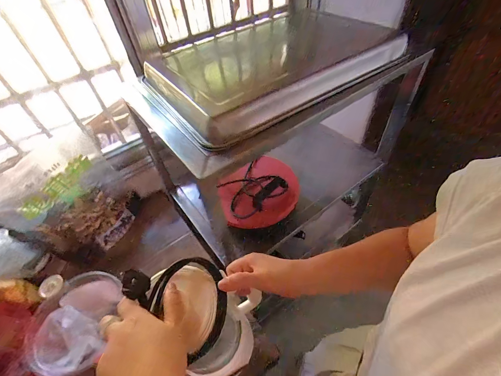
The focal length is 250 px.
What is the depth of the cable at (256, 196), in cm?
74.4
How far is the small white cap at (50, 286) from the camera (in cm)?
62.0
